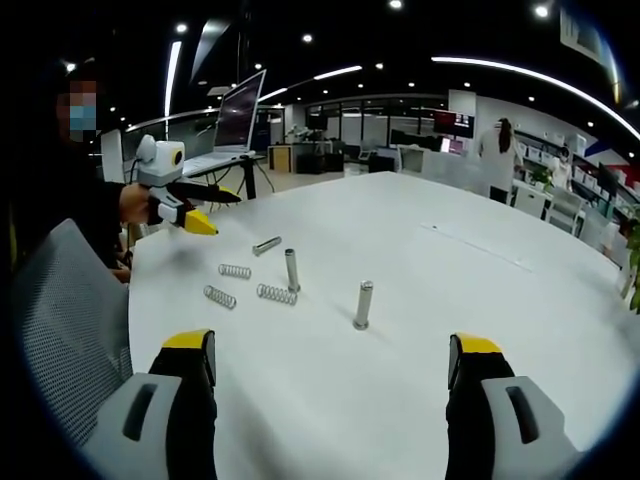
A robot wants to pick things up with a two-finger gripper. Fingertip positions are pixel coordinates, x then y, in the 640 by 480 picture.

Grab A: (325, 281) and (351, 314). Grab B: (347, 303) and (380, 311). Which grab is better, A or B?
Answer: B

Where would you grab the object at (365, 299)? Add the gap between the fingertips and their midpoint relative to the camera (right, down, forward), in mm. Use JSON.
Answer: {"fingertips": [[343, 305], [383, 309]], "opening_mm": 41, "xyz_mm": [35, 64, 204]}

